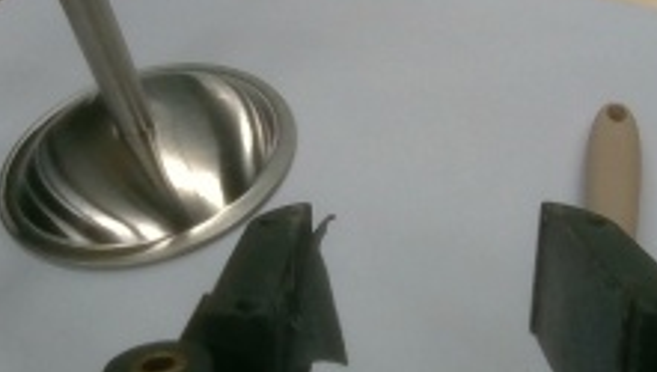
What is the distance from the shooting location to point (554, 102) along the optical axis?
12.96 inches

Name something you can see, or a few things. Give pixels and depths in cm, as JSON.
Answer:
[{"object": "wooden-handled slotted spoon", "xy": [613, 162], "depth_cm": 27.2}]

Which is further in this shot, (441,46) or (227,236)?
(441,46)

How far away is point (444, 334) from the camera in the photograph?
242 millimetres

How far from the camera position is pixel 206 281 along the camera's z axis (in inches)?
10.79

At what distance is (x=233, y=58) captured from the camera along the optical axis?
384mm

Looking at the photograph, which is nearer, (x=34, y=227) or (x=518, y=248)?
(x=518, y=248)

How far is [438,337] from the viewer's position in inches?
9.50

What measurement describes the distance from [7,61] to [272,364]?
39.1cm

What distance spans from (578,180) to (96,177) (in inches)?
8.91

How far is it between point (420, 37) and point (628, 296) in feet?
1.075

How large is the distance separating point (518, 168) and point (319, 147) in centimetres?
9.7

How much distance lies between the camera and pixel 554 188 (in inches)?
11.31

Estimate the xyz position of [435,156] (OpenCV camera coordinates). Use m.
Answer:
(0.052, -0.014, 0.311)

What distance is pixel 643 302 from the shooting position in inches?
2.69

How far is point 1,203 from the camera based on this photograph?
31.5 cm

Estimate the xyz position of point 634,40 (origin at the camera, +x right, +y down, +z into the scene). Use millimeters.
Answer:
(175, -83, 360)

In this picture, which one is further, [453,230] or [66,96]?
[66,96]
